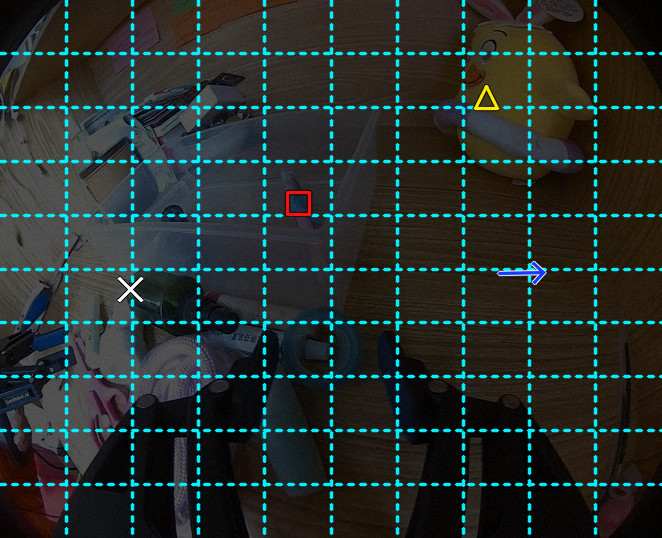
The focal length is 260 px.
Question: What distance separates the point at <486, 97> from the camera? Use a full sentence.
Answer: From the viewpoint of this photo, the point at <486, 97> is 14 centimetres away.

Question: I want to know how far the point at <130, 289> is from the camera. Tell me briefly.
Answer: The scene depth at the point at <130, 289> is 15 centimetres.

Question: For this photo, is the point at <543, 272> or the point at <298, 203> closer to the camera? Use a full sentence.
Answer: Of the two, the point at <543, 272> and the point at <298, 203>, the one nearest the camera is the point at <543, 272>.

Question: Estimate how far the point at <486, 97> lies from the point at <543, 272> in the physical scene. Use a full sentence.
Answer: The point at <543, 272> and the point at <486, 97> are 15 centimetres apart.

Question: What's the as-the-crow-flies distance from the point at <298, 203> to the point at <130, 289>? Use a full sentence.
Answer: A straight line from the point at <298, 203> to the point at <130, 289> would be 15 centimetres long.

